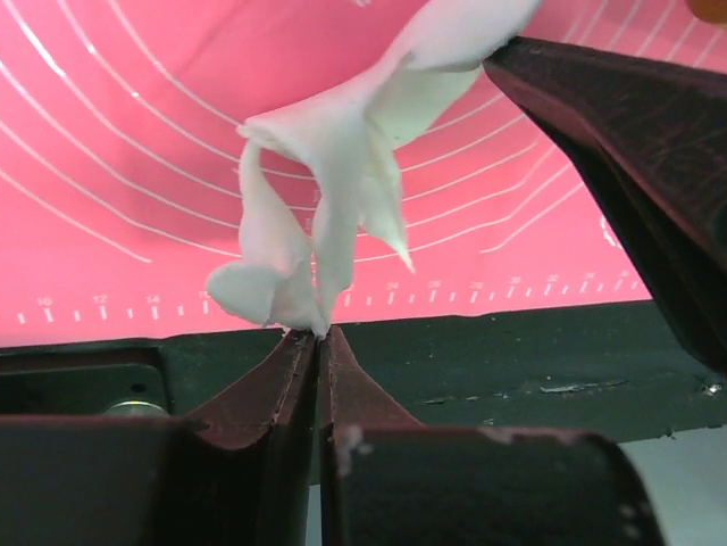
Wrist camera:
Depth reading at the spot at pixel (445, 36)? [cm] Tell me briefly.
10.7 centimetres from the camera.
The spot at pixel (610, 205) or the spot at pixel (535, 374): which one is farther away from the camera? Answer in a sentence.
The spot at pixel (535, 374) is deeper.
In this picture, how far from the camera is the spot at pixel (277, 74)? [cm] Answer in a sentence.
It's about 14.6 centimetres away.
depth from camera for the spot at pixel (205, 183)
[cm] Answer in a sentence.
The camera is 16.1 centimetres from the spot at pixel (205, 183).
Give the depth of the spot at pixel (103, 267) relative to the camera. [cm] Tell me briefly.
17.1 centimetres, roughly.
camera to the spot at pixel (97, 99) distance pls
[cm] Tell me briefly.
Roughly 13.7 centimetres from the viewpoint.
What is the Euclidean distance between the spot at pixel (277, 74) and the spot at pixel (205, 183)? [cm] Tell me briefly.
Just about 4.3 centimetres.
